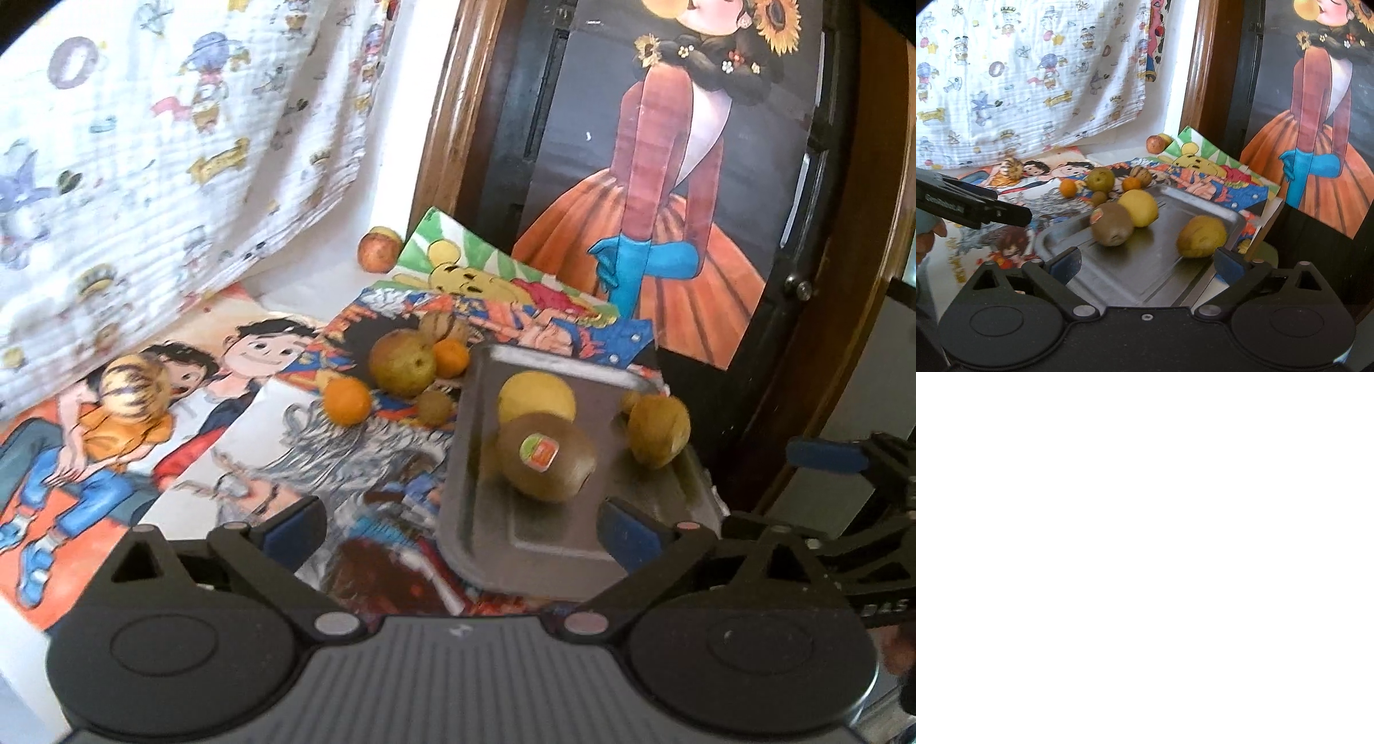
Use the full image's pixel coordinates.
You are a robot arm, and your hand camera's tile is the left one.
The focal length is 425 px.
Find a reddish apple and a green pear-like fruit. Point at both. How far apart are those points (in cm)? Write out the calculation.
Reddish apple: at (377, 249), depth ~ 58.5 cm
Green pear-like fruit: at (402, 364), depth ~ 30.8 cm
Gap in the image plane ~ 20.8 cm
Depth gap = 58.5 - 30.8 = 27.7 cm
Straight-line distance = sqrt(gap in the image plane**2 + depth gap**2) = sqrt(20.8**2 + 27.7**2) = 34.6 cm
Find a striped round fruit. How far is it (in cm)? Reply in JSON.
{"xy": [135, 386], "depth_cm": 20.6}
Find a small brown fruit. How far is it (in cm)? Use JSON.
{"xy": [435, 406], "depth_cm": 30.9}
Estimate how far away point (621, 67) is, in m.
0.64
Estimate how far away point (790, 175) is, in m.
0.65
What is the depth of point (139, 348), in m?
0.28
